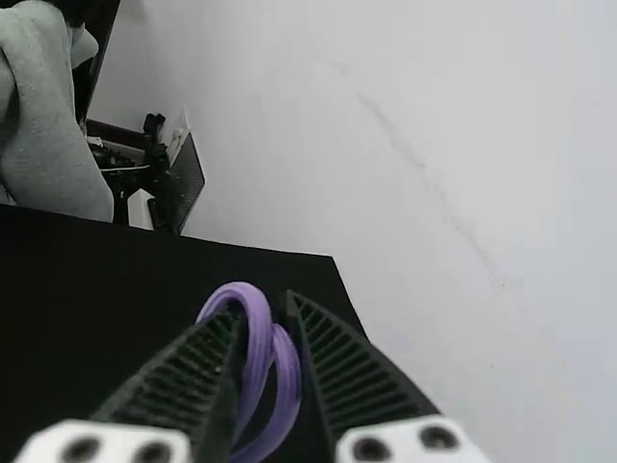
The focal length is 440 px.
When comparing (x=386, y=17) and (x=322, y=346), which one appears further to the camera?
(x=386, y=17)

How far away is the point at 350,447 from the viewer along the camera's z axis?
0.075m

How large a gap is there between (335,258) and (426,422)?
1.978ft

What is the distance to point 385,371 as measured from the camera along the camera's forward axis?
3.69 inches

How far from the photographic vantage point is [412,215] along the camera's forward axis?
1.825 feet

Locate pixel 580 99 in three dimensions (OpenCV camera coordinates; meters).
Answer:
(0.246, -0.113, 0.388)

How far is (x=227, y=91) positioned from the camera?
3.443ft

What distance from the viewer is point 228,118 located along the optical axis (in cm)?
103.3

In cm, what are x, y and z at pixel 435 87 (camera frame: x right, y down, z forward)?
(16.0, -17.0, 53.0)

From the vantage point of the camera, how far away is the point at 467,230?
0.484m

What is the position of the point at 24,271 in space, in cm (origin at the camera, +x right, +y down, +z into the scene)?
(-28.5, 4.5, 44.9)

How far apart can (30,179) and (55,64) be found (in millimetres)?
146

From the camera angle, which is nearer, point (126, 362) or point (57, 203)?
point (126, 362)

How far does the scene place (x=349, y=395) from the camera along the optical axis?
90mm

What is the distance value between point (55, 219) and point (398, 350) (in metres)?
0.446

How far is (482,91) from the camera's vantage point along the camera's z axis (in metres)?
0.474

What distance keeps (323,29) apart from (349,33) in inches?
2.86

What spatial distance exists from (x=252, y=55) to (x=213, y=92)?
21.4 cm

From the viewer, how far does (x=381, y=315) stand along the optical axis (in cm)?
59.1

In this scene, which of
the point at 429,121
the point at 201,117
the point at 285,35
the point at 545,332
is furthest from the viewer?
the point at 201,117

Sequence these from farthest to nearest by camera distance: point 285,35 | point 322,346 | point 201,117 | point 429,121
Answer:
point 201,117 > point 285,35 > point 429,121 > point 322,346

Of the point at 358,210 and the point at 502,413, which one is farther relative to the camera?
the point at 358,210

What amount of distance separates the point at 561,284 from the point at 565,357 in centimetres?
6.5
